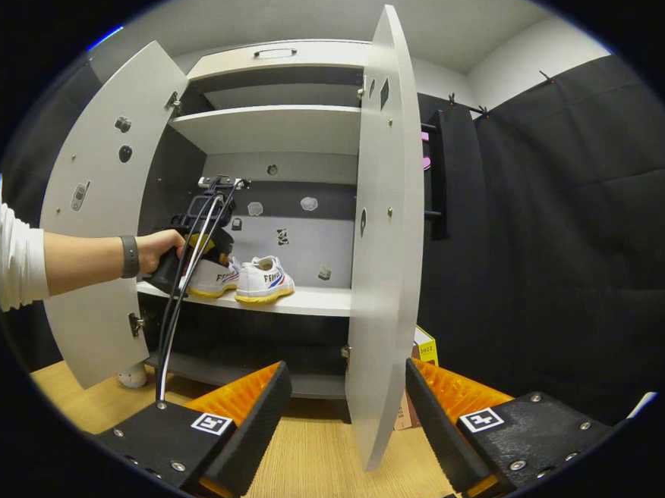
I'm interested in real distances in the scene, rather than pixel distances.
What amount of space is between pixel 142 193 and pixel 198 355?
451 millimetres

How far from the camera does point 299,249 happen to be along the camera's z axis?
2.335 feet

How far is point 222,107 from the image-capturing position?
24.39 inches

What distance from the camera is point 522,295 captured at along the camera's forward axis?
2.206 feet

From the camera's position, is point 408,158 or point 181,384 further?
point 181,384

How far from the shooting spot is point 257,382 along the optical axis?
115 mm

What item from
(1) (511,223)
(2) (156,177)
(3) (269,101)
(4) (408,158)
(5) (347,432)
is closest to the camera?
(4) (408,158)

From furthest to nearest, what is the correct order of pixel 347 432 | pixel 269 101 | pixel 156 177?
pixel 269 101 → pixel 156 177 → pixel 347 432

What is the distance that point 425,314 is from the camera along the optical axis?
2.722 ft

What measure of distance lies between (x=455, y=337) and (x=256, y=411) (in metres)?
0.941

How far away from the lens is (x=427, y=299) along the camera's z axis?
838 mm

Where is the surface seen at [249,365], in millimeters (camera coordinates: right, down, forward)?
(-194, 302, 475)

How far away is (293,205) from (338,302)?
39.6 centimetres

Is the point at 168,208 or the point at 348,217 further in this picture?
the point at 348,217

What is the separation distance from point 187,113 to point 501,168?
3.907ft

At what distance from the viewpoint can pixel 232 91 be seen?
0.534 m

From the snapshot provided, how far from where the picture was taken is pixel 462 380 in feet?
0.319

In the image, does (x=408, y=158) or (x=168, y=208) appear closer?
(x=408, y=158)

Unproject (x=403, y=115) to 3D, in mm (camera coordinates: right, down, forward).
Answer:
(55, -122, 162)

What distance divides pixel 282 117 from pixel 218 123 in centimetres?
17.5

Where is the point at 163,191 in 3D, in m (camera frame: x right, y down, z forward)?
(-0.443, -0.169, 0.506)

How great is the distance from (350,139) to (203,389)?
0.861 meters

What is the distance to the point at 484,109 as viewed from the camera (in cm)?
92.1
